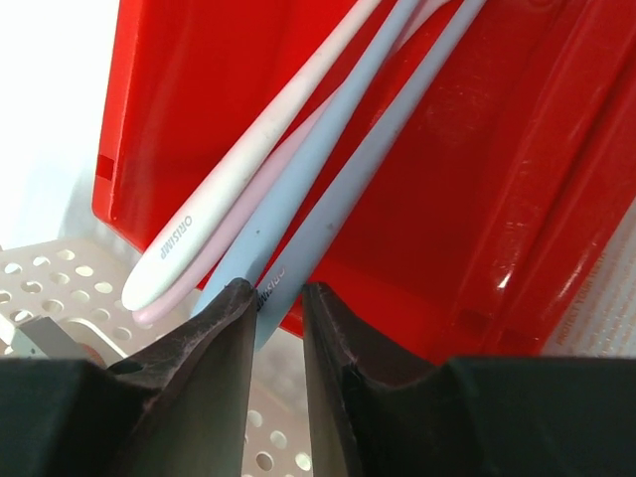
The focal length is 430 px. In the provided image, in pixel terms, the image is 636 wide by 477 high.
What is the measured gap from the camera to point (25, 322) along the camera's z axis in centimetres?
16.0

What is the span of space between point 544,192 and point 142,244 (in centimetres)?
12.5

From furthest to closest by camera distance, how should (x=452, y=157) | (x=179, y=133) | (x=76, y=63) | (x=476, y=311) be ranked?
(x=76, y=63) > (x=452, y=157) > (x=179, y=133) > (x=476, y=311)

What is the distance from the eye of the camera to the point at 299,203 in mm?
138

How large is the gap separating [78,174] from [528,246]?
9.19 inches

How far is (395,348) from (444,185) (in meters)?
0.097

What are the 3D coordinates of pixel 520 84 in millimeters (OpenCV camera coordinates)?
(70, -53, 152)

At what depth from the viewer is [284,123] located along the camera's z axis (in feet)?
0.475

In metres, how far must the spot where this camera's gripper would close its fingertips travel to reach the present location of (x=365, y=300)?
0.053

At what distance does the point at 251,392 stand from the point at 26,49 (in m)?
0.227

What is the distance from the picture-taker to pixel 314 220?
13.5 cm

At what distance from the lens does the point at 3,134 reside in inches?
9.79

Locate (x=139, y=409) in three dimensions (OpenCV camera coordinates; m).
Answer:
(-0.018, 0.017, 0.042)

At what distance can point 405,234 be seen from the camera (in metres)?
0.178

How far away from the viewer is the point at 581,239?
9.1cm

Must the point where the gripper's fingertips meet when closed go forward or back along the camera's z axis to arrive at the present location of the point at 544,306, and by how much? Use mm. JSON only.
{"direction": "back", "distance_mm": 53}

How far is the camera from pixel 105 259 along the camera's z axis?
234mm

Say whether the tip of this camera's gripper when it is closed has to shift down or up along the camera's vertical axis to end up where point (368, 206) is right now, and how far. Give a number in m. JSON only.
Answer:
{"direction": "up", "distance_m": 0.031}

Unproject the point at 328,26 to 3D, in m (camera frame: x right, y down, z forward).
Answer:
(0.004, -0.083, 0.168)

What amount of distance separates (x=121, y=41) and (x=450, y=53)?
105 mm

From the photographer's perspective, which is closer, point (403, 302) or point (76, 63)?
point (403, 302)

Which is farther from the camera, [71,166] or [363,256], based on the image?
[71,166]

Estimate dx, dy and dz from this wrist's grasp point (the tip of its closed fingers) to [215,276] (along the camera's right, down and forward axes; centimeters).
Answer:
(-2.1, -0.5, -0.9)

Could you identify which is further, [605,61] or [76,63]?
[76,63]

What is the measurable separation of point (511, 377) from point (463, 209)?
14.2 cm

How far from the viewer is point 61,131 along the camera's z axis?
232mm

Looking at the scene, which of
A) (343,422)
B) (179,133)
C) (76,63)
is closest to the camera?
(343,422)
